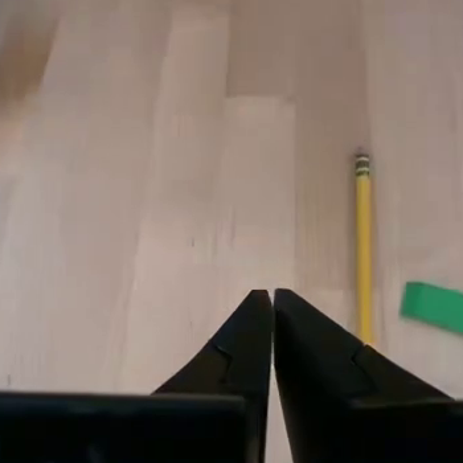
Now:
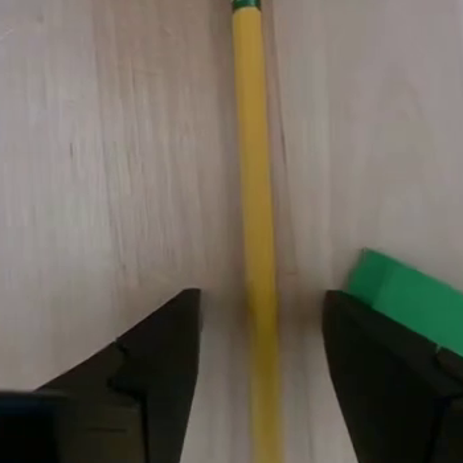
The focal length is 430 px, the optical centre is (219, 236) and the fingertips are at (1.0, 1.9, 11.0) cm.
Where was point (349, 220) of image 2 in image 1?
[402, 269]
